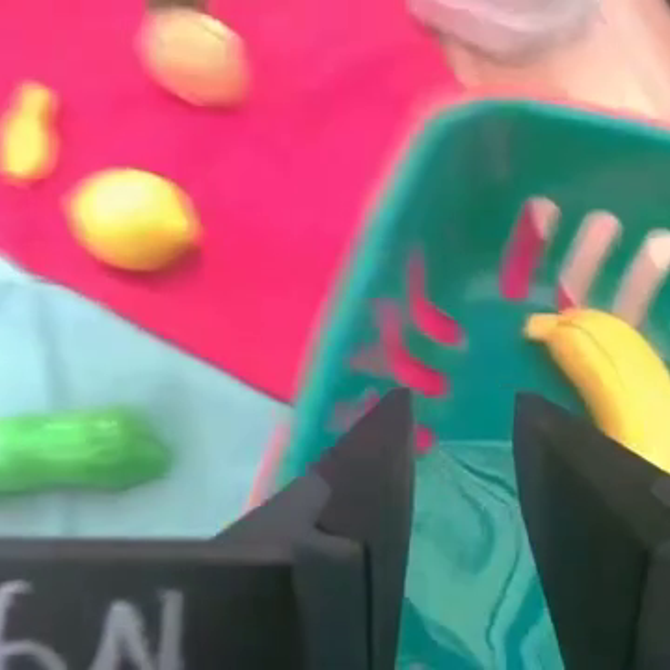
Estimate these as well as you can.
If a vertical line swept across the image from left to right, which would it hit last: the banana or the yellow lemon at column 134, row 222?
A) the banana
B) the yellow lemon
A
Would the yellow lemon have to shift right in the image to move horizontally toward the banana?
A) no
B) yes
B
